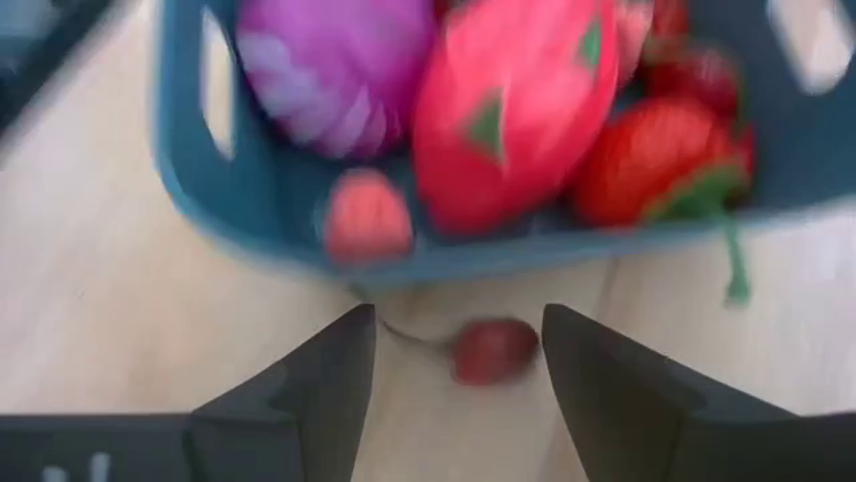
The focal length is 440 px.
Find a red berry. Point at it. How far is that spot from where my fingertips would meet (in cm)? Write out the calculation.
Where the fingertips would meet: at (467, 318), depth ≈ 10.9 cm
Red berry: at (495, 348), depth ≈ 11.0 cm
Ahead = object depth - fingertip depth = 11.0 - 10.9 = 0.1 cm
Right of the fingertips ≈ 0.7 cm
Down from the fingertips ≈ 0.8 cm
Straight-line distance = sqrt(ahead^2 + right^2 + down^2) = sqrt(0.1^2 + 0.7^2 + 0.8^2) = 1.1 cm
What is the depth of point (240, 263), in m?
0.135
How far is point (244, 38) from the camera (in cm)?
10.7
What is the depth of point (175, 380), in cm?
12.4
